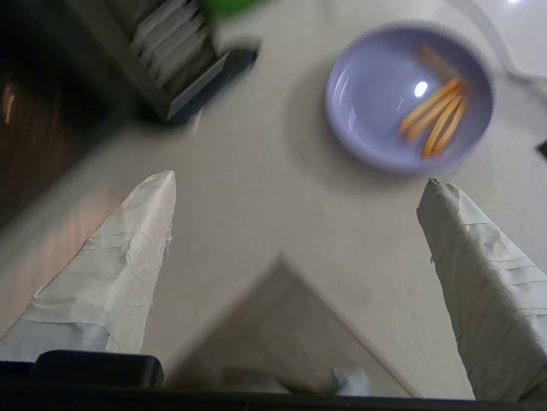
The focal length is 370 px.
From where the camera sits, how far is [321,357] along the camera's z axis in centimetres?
41.0

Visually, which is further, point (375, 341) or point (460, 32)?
point (460, 32)

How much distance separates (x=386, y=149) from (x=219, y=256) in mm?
245

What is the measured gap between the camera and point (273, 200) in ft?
1.513

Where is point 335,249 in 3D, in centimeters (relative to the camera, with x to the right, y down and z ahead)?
(7.3, 5.2, 43.9)

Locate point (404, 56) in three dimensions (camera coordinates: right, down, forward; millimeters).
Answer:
(176, -201, 497)

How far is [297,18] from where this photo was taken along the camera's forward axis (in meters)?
0.535

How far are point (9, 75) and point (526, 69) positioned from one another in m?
0.689

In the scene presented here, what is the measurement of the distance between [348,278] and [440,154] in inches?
7.27

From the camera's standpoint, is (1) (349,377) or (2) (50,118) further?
(2) (50,118)

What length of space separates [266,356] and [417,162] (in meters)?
0.286

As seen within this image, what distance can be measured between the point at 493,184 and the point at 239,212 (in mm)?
309

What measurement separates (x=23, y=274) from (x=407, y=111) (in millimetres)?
539

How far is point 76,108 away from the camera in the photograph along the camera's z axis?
1.559 feet

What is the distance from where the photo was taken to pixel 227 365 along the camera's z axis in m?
0.416

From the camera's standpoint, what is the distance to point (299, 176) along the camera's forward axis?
0.467 metres

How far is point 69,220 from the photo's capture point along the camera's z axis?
475 mm

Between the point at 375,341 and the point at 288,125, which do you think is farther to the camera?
the point at 288,125

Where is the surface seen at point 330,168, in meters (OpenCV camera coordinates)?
(0.071, -0.047, 0.467)

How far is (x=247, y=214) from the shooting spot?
0.460 meters

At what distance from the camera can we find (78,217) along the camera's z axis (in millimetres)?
475
